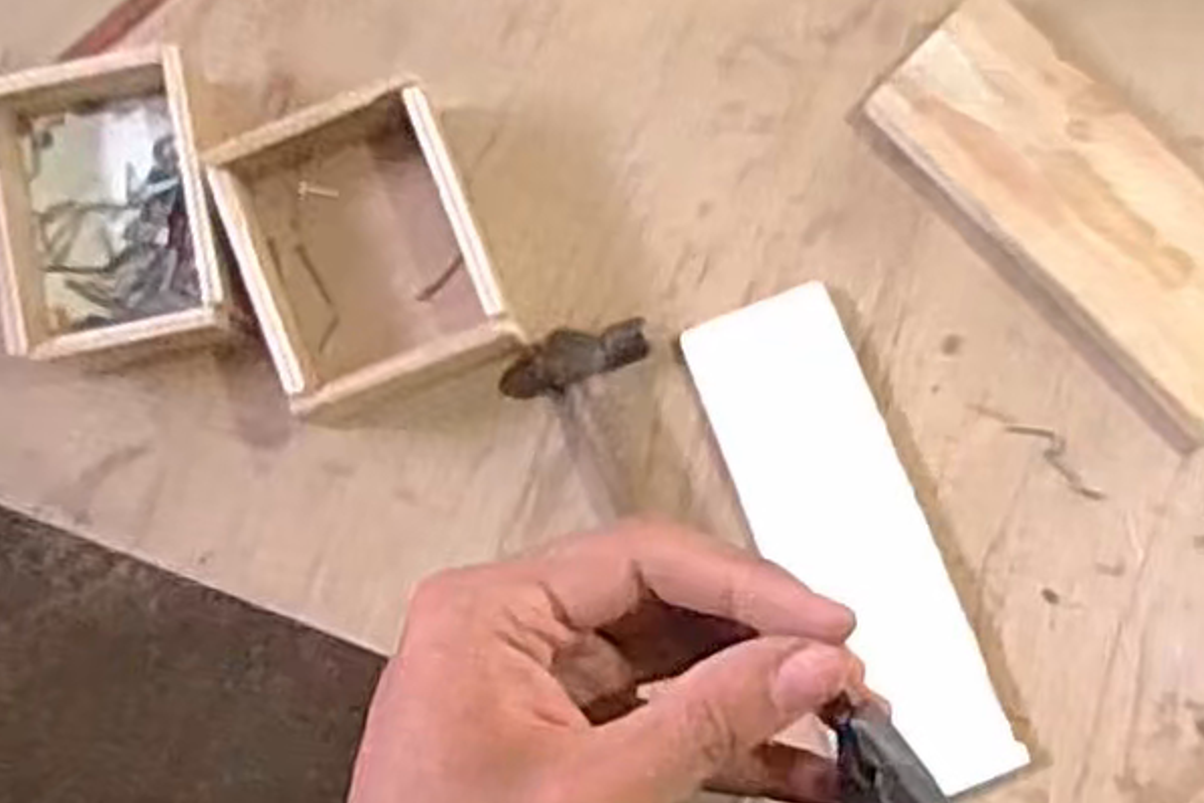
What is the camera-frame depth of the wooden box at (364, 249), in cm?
63.0
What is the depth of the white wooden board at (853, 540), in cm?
62.8
